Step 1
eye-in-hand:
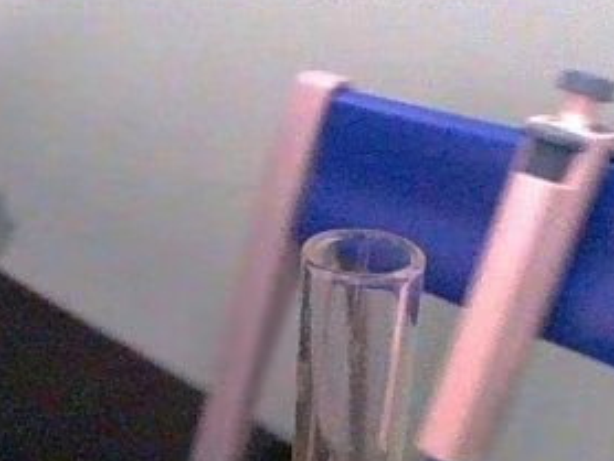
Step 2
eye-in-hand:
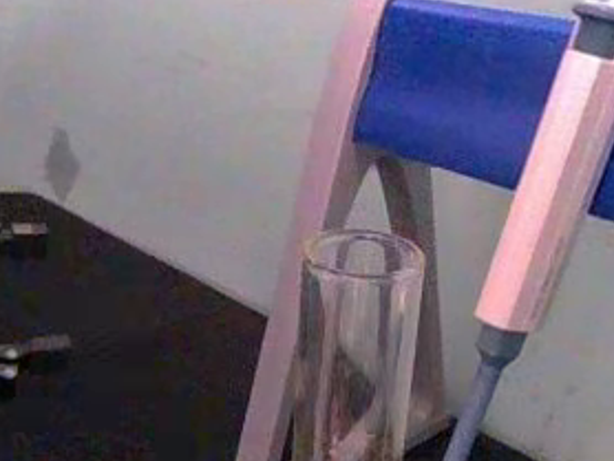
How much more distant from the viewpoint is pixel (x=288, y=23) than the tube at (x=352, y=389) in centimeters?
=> Approx. 47.7 cm.
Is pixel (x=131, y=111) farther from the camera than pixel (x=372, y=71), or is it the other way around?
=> Pixel (x=131, y=111).
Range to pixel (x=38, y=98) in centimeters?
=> Approx. 86.7 cm.
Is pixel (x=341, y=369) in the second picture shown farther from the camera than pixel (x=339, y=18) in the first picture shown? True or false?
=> False.
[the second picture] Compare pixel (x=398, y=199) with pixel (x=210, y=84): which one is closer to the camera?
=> Pixel (x=398, y=199).
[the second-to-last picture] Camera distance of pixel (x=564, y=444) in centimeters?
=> Approx. 44.9 cm.
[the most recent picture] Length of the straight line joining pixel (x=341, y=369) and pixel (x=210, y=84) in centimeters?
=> Approx. 57.5 cm.
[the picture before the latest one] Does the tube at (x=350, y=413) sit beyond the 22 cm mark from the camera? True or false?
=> False.
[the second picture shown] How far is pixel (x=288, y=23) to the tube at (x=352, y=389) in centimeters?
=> Approx. 50.4 cm.
